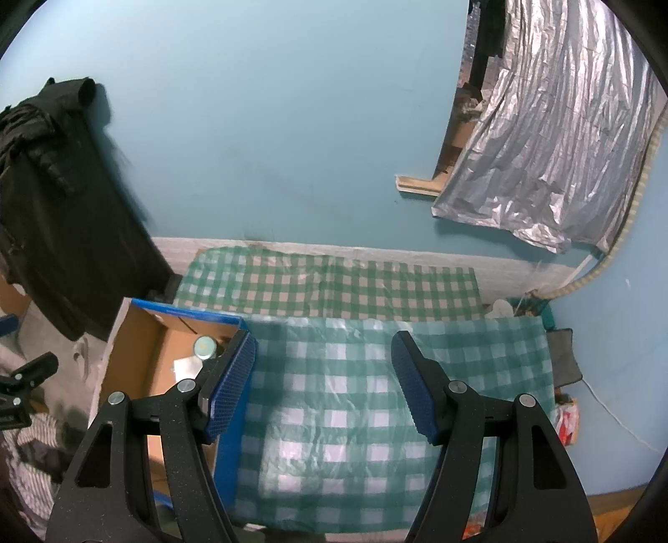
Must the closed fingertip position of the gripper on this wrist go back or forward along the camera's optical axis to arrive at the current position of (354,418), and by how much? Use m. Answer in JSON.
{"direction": "forward", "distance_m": 0.238}

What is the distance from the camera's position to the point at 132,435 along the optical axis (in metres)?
0.05

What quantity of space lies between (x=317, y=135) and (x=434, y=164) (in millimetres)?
329

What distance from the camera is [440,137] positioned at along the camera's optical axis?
555 millimetres

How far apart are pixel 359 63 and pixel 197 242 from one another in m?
0.91

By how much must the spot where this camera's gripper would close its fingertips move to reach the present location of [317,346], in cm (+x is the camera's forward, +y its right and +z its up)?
(31.5, -1.2, -9.9)

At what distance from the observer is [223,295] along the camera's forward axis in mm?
906

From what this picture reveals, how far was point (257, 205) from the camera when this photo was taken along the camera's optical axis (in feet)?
2.69

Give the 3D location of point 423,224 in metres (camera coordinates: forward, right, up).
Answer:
(0.818, 0.339, 0.153)

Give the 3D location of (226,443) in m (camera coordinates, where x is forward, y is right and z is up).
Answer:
(0.278, -0.134, -0.239)

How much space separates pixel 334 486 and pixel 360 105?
2.510ft

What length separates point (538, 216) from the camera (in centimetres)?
59.3

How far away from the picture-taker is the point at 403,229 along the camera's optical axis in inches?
33.29

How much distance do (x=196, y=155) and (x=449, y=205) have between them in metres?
0.76

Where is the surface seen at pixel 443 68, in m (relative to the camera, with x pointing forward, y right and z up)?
(0.402, 0.271, 0.455)

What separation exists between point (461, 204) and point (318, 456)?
27.78 inches

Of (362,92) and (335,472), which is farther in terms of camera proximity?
(362,92)

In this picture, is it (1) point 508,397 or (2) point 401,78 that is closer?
(1) point 508,397

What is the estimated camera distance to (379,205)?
773 mm

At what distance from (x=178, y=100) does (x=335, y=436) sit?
0.85 meters

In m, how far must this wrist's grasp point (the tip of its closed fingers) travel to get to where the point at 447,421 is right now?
0.08

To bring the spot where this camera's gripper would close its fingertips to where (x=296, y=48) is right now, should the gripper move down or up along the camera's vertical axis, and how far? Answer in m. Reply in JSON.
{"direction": "up", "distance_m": 0.523}

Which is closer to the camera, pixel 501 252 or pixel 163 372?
pixel 163 372

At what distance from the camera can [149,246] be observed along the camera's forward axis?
997mm

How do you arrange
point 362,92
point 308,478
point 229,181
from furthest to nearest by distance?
1. point 229,181
2. point 362,92
3. point 308,478

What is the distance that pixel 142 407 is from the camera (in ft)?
0.21

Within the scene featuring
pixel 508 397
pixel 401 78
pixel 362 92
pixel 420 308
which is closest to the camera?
pixel 508 397
